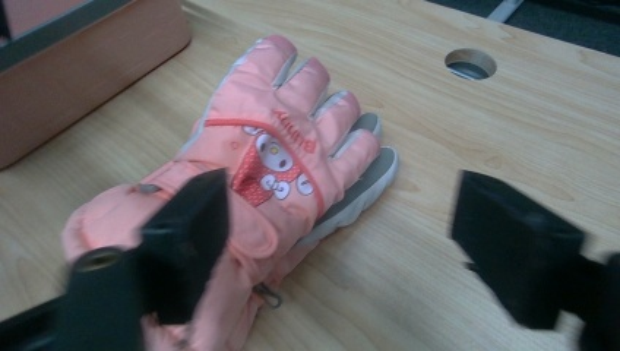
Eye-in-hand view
**Question:** Compute the depth of point (394, 176) in camera coordinates. Answer in cm. Roughly is fine. Return JSON.
**Answer:** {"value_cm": 23}

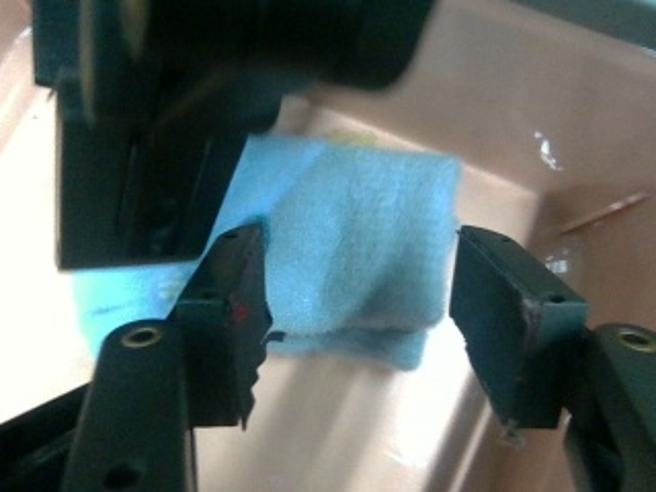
**Question:** Compute the depth of point (548, 345) in camera coordinates. Answer in cm. Roughly is fine. Return JSON.
**Answer:** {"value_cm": 7}

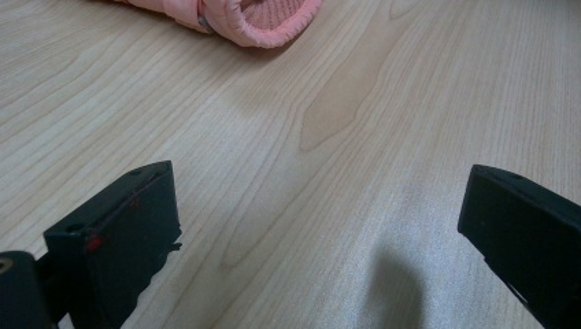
**Question:** Compute the depth of point (424, 143) in camera coordinates. Answer in cm. Roughly is fine. Return JSON.
**Answer:** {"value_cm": 14}

